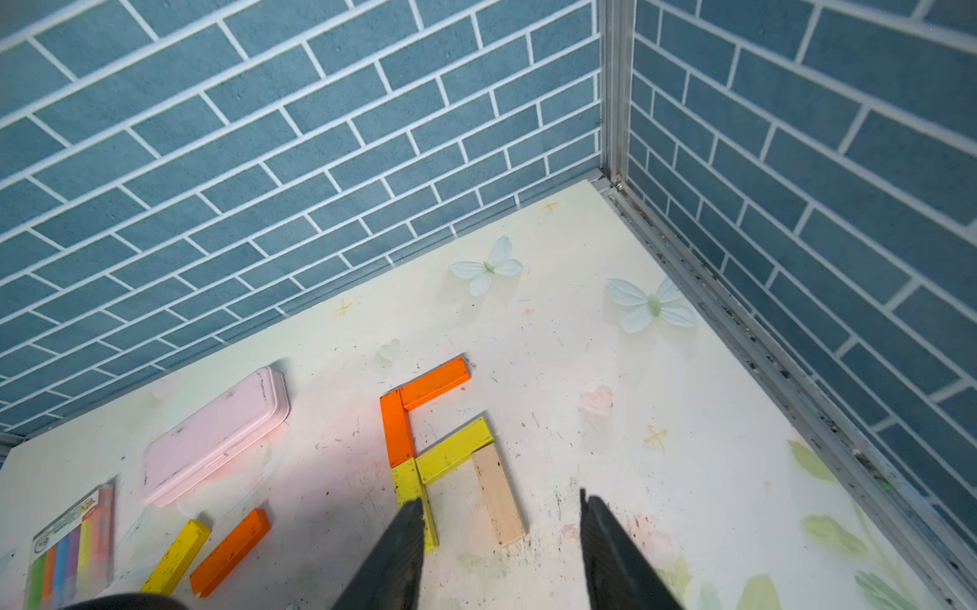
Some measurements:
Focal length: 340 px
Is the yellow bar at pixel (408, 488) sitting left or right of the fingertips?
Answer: left
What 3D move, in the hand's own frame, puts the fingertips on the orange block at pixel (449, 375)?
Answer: 2.3 inches left, then 6.8 inches down, then 11.8 inches forward
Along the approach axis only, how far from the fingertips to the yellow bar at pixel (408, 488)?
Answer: 7.8 inches
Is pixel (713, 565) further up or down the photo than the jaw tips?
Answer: down
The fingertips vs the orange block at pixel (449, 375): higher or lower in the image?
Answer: lower
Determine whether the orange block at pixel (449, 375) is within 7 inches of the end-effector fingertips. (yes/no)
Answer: no
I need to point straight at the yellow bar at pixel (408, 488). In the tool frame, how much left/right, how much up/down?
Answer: 3.8 inches left, then 9.5 inches down
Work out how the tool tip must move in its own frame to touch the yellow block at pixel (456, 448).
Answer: 1.7 inches left, then 8.4 inches down, then 8.9 inches forward
